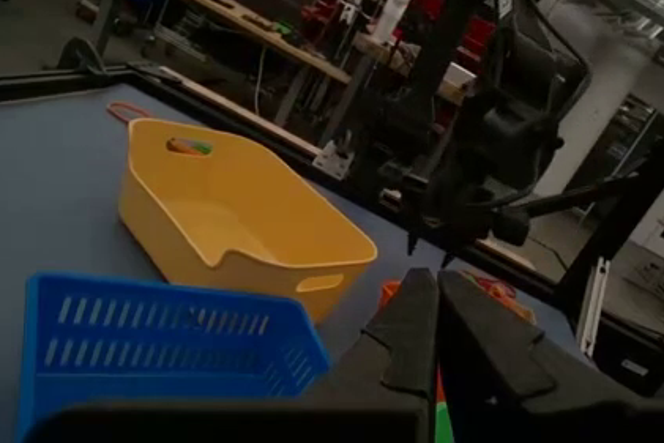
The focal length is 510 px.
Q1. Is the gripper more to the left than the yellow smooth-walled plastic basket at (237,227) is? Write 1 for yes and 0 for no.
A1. 0

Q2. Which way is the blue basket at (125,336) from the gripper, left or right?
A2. left

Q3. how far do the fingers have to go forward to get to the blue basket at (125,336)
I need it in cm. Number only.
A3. 14.9

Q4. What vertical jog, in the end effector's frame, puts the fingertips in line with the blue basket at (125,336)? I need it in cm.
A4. 11.2 down

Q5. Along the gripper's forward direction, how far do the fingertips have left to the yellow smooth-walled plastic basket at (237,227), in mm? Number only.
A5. 371

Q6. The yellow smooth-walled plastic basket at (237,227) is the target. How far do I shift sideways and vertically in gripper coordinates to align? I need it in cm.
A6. 16.6 to the left, 13.6 down

